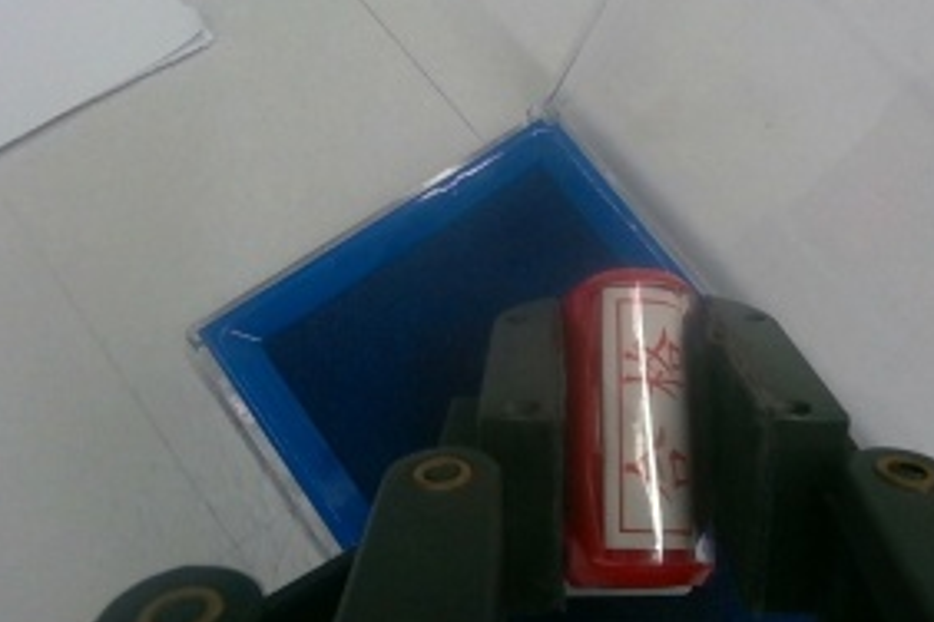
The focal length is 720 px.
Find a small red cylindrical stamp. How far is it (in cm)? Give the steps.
Pixel: (630, 527)
Opposite edges: (635, 269), (639, 587)
Apparent size = √((639 − 635)² + (587 − 269)²) = 318 px
Real size ≈ 4.1 cm
Distance = focal length × real size ÷ apparent size = 720 × 4.1 ÷ 318 = 9.3 cm
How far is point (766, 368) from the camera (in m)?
0.084
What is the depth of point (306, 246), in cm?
15.6
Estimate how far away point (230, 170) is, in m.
0.160
